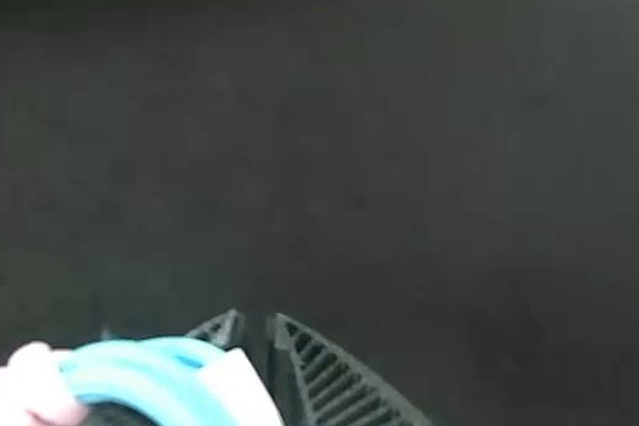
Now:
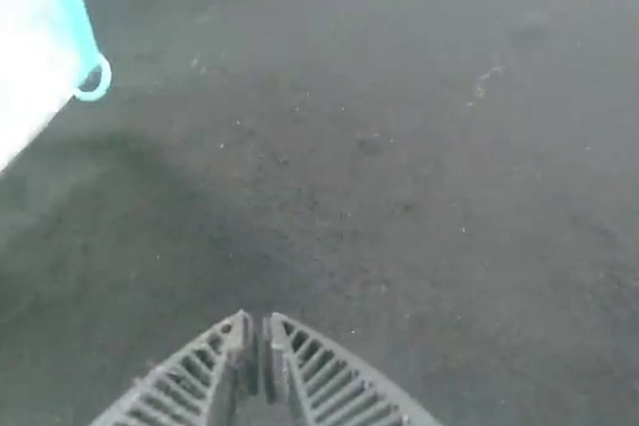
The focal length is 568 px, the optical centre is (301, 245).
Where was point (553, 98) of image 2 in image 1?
[512, 155]
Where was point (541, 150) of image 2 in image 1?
[488, 209]
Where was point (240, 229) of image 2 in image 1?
[218, 258]
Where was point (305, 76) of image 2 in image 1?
[293, 101]
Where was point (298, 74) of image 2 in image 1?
[286, 99]
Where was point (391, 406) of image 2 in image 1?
on the gripper
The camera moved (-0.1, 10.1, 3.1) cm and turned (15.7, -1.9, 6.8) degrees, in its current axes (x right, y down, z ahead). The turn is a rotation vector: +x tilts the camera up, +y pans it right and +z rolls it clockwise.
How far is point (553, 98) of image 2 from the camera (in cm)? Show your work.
Match in image 1: (512, 155)
Lens distortion: small
Without the rotation = (512, 155) rotated by (-15.7, 1.9, -6.8) degrees = (528, 286)
Parallax in y = 286 - 98 = 188 px
Pixels from centre = 286 - 245 = 41 px
Depth = (focal length · move down - pixels from centre · move ahead) / parallax = (568 · 10.1 - 41 · 3.1) / 188 = (5736.8 - 127.1) / 188 = 5609.7 / 188 = 29.8 cm
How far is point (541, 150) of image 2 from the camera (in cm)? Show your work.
Match in image 1: (488, 209)
Lens distortion: small
Without the rotation = (488, 209) rotated by (-15.7, 1.9, -6.8) degrees = (516, 343)
Parallax in y = 343 - 150 = 193 px
Pixels from centre = 343 - 245 = 98 px
Depth = (focal length · move down - pixels from centre · move ahead) / parallax = (568 · 10.1 - 98 · 3.1) / 193 = (5736.8 - 303.8) / 193 = 5433 / 193 = 28.2 cm
